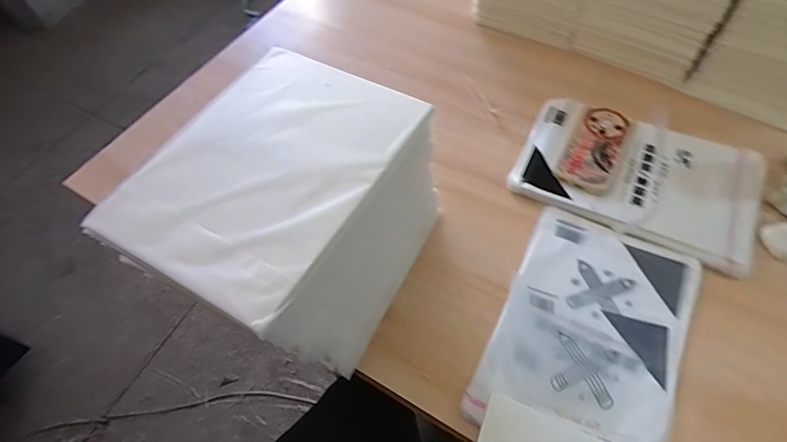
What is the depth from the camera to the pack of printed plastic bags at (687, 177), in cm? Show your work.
Opposite edges: (528, 133), (757, 221)
Real size parallel to the image plane: about 37.4 cm
Size in pixels = sqrt((757 - 528)^2 + (221 - 133)^2) = 245 px
Focal length: about 460 px
Depth = focal length * real size / size in pixels = 460 * 37.4 / 245 = 70.2 cm
